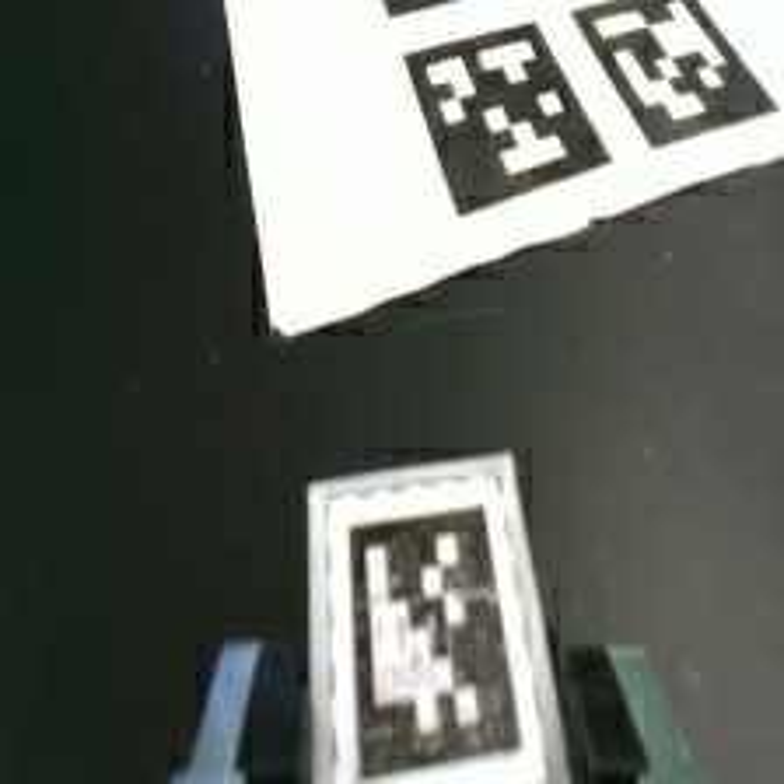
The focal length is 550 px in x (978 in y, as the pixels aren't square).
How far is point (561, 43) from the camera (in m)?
0.182
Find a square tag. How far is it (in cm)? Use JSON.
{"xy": [505, 120], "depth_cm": 16.5}
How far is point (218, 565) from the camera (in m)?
0.108
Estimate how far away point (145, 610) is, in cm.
10.4
